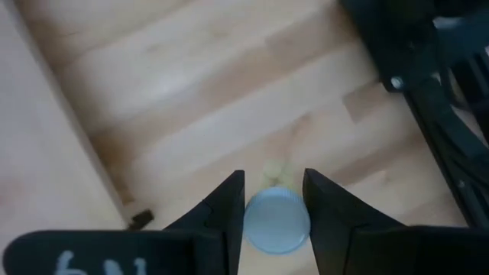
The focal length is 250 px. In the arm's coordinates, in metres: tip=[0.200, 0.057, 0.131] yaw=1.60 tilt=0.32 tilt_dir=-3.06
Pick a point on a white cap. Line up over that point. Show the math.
White cap: at (276, 221)
Going straight down, the gripper lands at: (270, 181)
Gap right in the image ≈ 0.001 m
Gap up in the image ≈ -0.010 m
Image right, in the arm's axes = (cos(yaw), sin(yaw)) = (cos(1.60), sin(1.60)) = (-0.029, 1.000)
Image up, in the arm's axes = (-sin(yaw), cos(yaw)) = (-1.000, -0.029)
Move = gap right · image right + gap up · image up = 0.001 · (-0.029, 1.000) + (-0.010) · (-1.000, -0.029) = (0.010, 0.001) m
Target = tip + move = (0.200, 0.057) + (0.010, 0.001) = (0.210, 0.058) m
Distance to move = √(0.010² + 0.001²) = 0.010 m
Lined up to begin with (within 0.02 m)? 0.010 < 0.02, so yes
